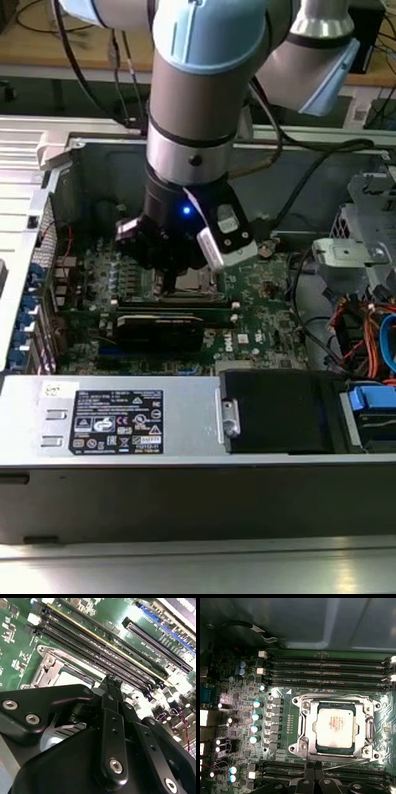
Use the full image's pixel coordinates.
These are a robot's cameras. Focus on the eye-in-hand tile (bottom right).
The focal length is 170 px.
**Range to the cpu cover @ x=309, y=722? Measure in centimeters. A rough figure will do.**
19

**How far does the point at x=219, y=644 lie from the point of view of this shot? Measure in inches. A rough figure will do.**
8

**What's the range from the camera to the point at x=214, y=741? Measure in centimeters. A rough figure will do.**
20

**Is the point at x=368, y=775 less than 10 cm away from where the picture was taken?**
No

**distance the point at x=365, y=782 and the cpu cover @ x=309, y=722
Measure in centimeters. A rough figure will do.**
9

